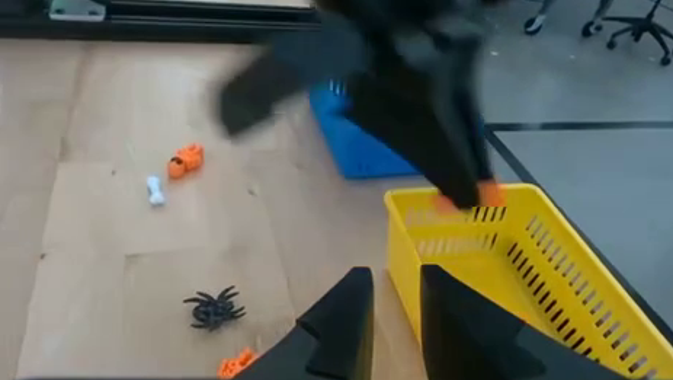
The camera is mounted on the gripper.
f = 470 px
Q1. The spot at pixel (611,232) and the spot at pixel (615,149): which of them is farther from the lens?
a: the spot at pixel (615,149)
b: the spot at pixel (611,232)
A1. a

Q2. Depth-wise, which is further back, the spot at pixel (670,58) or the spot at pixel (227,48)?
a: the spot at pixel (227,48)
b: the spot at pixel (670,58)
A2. b

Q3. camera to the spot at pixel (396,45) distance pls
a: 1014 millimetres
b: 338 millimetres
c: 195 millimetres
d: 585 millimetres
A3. c

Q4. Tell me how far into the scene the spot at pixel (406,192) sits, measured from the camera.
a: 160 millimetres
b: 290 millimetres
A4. b

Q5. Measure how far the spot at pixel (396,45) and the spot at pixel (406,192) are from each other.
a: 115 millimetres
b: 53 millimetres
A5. a

